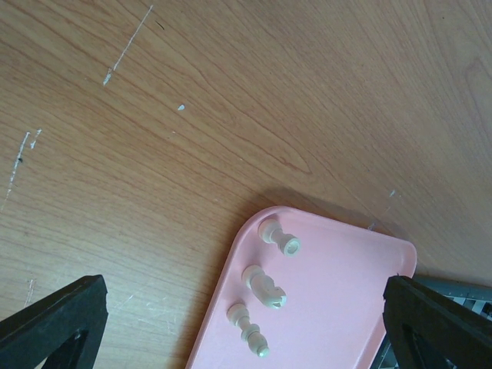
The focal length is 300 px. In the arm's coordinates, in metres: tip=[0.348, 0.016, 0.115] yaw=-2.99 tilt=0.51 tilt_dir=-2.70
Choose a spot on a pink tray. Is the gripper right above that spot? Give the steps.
Pink tray: at (328, 326)
Going straight down, the gripper lands at: (165, 200)
Offset right in the image: about 0.145 m
Offset up in the image: about -0.153 m
Image right, in the arm's axes = (cos(yaw), sin(yaw)) = (cos(-2.99), sin(-2.99)) = (-0.989, -0.151)
Image up, in the arm's axes = (-sin(yaw), cos(yaw)) = (0.151, -0.989)
Move = offset right * image right + offset up * image up = 0.145 * (-0.989, -0.151) + (-0.153) * (0.151, -0.989) = (-0.167, 0.129) m
New position = tip + move = (0.348, 0.016) + (-0.167, 0.129) = (0.181, 0.145) m
Length of the move = sqrt((-0.167)^2 + 0.129^2) = 0.211 m
Lined up (within 0.02 m)? 0.211 >= 0.02, so no
